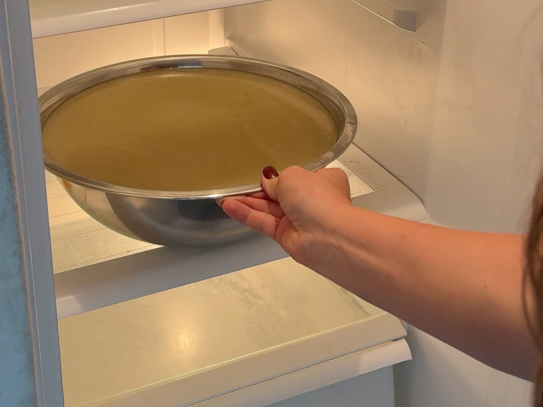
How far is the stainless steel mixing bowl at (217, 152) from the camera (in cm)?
90.3
